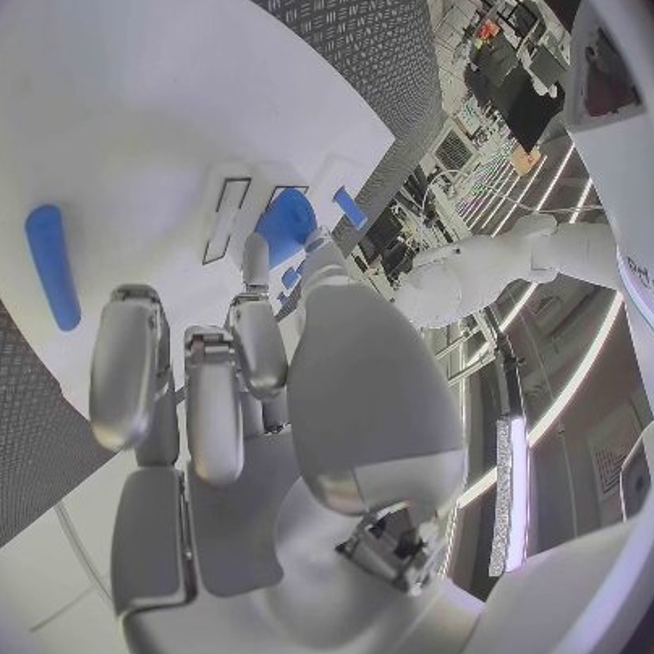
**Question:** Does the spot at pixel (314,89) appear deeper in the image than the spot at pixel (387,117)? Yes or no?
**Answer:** No.

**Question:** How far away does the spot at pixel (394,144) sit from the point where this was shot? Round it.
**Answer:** Looks like 29 cm.

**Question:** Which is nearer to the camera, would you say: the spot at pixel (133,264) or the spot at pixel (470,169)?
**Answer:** The spot at pixel (133,264) is in front.

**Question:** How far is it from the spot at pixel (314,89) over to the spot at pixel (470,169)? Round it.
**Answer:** Around 309 cm, point to point.

